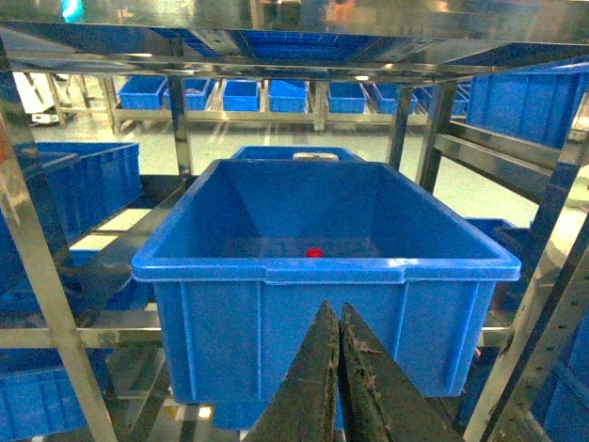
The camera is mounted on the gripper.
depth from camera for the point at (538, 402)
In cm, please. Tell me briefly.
It's about 79.2 cm away.
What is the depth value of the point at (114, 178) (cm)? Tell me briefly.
Approximately 101.5 cm.
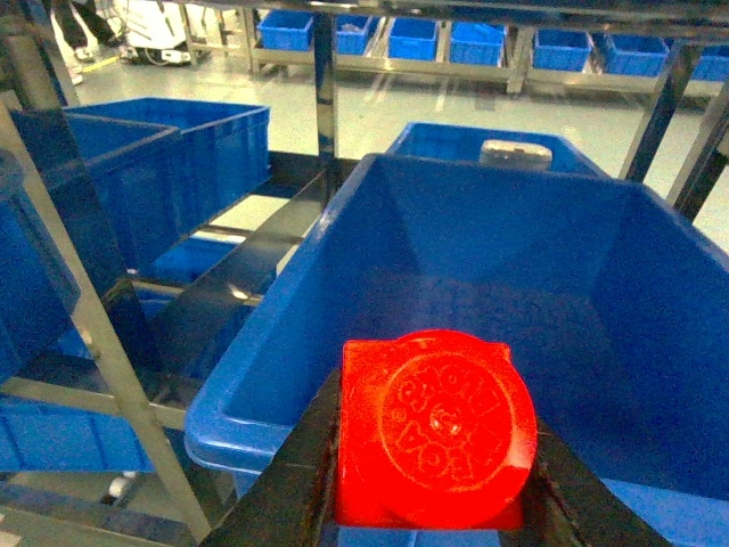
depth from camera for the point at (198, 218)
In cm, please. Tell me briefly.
It's about 80.7 cm away.
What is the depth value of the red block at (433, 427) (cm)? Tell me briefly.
Approximately 7.1 cm.
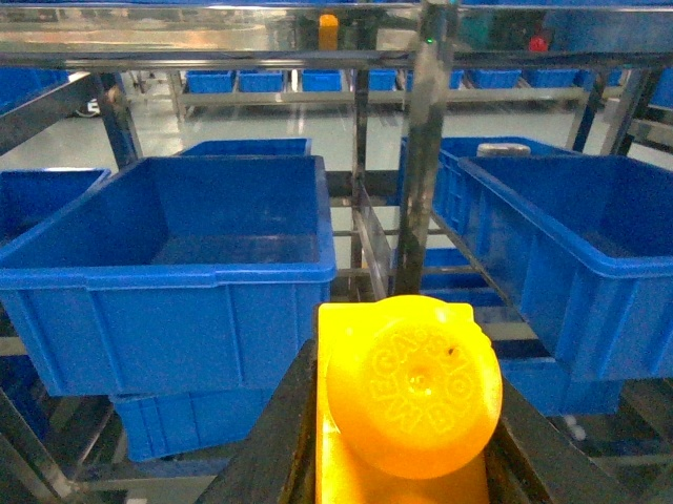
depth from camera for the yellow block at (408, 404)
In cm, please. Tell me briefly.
It's about 6.6 cm away.
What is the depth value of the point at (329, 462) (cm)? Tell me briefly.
Approximately 7.1 cm.
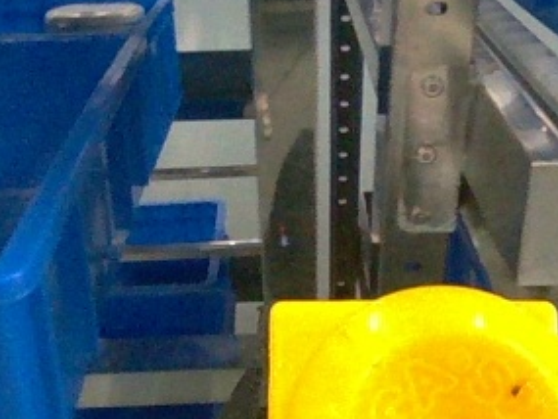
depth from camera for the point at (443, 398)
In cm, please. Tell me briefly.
It's about 6.8 cm away.
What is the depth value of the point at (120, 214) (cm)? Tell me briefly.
Approximately 71.9 cm.
